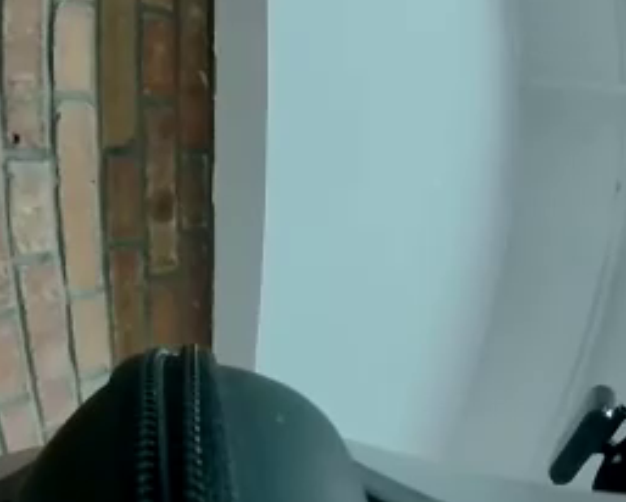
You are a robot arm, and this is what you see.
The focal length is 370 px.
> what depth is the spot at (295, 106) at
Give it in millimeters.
433
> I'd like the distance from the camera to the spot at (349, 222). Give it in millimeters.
573
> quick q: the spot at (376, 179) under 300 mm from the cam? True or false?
False.
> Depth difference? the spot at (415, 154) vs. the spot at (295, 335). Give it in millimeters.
207
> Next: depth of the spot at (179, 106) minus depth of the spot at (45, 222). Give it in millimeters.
120
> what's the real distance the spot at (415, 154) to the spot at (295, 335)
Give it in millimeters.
426
